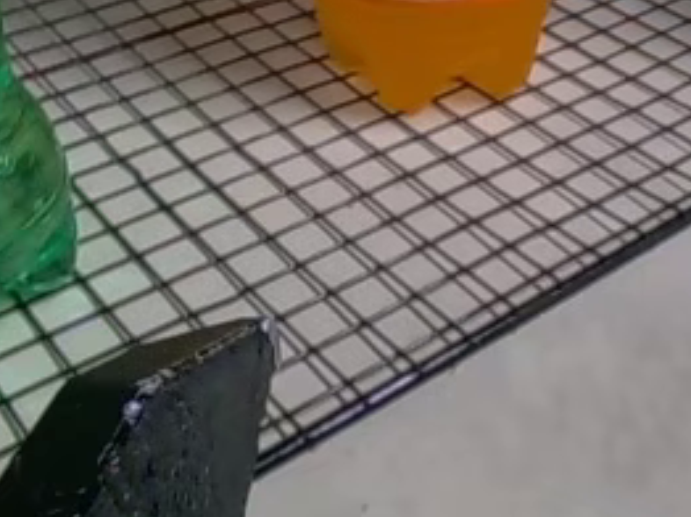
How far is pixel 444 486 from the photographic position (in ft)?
0.593

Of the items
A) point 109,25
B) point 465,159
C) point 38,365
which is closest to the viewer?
point 38,365

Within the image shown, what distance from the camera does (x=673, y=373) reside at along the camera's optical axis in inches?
7.69

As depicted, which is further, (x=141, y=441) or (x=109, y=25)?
(x=109, y=25)

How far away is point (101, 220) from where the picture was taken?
0.253 meters

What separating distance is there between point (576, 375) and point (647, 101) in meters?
0.106

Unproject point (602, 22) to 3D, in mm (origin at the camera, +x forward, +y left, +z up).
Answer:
(306, -77, 71)

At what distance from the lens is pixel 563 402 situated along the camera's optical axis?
0.633 feet

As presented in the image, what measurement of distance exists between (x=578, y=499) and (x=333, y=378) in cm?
5.4

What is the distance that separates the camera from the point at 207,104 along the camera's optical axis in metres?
0.287

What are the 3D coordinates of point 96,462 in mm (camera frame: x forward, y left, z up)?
(72, 16, -13)

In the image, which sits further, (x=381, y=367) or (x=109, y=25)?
(x=109, y=25)

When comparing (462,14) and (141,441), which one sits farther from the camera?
(462,14)

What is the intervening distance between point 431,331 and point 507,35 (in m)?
0.088

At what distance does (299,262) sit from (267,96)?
0.071 metres

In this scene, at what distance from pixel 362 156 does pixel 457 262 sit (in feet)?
0.158

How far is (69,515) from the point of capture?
0.068m

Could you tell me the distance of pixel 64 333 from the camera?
224 mm

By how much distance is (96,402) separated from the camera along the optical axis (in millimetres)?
79

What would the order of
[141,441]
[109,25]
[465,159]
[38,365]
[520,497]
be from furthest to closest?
[109,25] > [465,159] > [38,365] > [520,497] > [141,441]

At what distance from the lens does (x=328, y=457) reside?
0.189 m

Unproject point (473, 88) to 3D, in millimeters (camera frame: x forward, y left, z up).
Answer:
(282, -35, 46)

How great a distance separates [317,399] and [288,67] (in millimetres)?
127
